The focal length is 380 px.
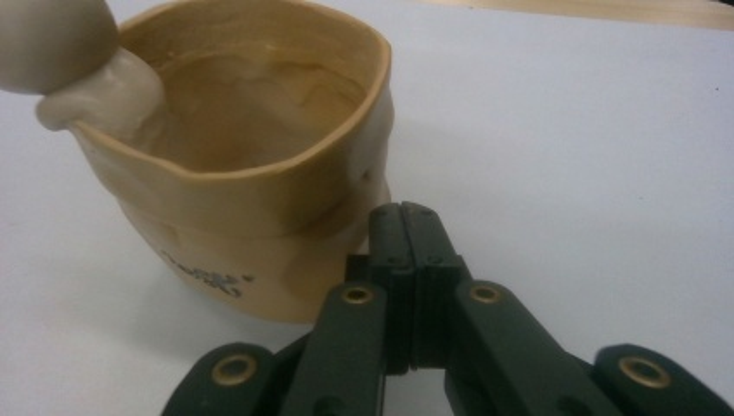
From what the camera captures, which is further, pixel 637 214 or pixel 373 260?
pixel 637 214

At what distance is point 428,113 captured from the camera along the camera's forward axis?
197 millimetres

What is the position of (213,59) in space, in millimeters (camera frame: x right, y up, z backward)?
(-43, 41, -105)

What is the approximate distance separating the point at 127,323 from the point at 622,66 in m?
0.275

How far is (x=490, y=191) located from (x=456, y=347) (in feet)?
0.350

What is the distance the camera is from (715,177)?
162mm

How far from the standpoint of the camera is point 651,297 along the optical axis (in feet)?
0.430

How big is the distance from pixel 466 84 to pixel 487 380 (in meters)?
0.186

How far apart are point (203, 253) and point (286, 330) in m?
0.053

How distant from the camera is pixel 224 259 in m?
0.080

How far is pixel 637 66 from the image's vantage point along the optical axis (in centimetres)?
21.4

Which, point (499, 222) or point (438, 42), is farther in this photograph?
point (438, 42)

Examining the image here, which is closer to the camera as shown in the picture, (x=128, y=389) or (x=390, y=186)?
(x=128, y=389)

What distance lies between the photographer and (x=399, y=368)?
0.247ft

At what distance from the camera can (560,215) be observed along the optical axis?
6.06 inches

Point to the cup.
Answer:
(251, 174)

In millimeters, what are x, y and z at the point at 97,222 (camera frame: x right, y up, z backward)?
(-115, -6, -160)

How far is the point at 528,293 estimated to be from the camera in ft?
0.439
